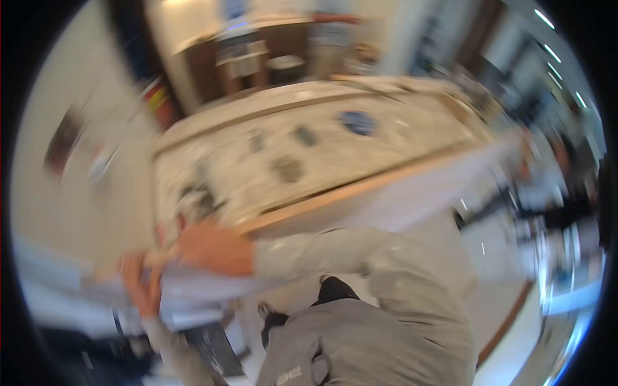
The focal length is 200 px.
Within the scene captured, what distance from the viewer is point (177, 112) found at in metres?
1.398

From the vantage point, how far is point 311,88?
88.5 cm

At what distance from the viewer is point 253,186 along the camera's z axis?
0.698m

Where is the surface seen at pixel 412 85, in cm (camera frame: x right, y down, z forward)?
(65.6, -77.2, 99.9)

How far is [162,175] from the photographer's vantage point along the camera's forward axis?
67.3 cm

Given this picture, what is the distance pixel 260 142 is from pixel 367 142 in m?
0.464

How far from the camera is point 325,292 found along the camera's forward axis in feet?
3.216

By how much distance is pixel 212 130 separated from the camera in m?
0.770

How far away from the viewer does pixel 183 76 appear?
4.213ft

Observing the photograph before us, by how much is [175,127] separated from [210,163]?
1.163ft

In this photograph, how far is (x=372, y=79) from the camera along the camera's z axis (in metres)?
0.973

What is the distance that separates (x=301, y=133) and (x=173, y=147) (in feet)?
1.955

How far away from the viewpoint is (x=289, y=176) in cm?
72.6

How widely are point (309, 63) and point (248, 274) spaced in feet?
6.303

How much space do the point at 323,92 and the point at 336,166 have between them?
1.434ft

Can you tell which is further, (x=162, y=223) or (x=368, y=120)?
(x=368, y=120)

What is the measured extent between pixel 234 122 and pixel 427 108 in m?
1.104

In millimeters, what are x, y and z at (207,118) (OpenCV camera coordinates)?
(-507, -413, 797)

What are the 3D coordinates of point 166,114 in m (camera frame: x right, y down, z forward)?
(-1.231, -0.748, 1.205)
